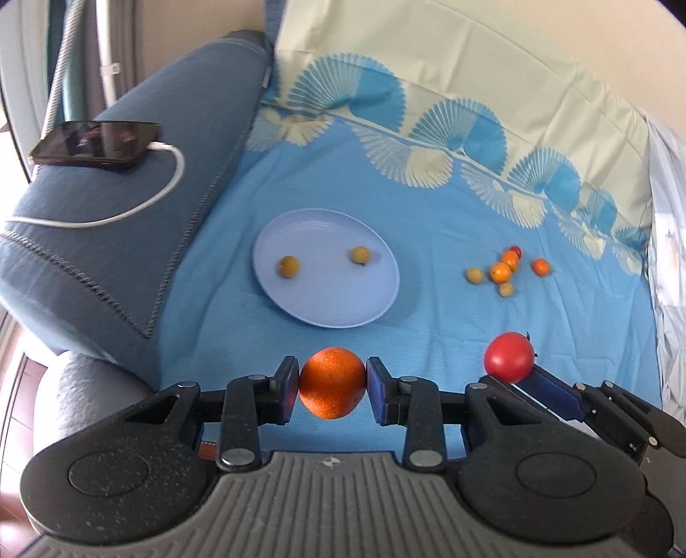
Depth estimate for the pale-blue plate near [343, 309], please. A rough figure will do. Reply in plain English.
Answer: In this image, the depth of the pale-blue plate near [343, 309] is roughly 0.40m.
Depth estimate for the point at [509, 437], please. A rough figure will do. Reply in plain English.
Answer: In this image, the depth of the point at [509, 437] is roughly 0.06m.
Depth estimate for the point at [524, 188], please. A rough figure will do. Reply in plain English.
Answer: In this image, the depth of the point at [524, 188] is roughly 0.71m.
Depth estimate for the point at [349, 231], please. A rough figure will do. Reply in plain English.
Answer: In this image, the depth of the point at [349, 231] is roughly 0.47m.
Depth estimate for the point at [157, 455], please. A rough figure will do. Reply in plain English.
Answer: In this image, the depth of the point at [157, 455] is roughly 0.05m.
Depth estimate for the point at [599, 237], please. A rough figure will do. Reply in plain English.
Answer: In this image, the depth of the point at [599, 237] is roughly 0.73m.
